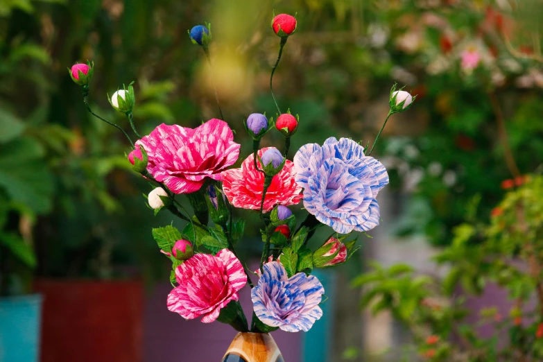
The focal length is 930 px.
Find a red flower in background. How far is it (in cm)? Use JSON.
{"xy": [253, 186], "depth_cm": 101.9}
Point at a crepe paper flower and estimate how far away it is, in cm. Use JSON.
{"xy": [190, 154], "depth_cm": 99.5}
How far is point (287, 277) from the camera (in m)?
1.010
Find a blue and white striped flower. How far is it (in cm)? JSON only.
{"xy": [340, 184], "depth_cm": 101.2}
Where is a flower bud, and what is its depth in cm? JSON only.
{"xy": [329, 254], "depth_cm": 101.4}
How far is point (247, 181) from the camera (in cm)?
102.1
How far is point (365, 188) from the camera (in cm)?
100.9
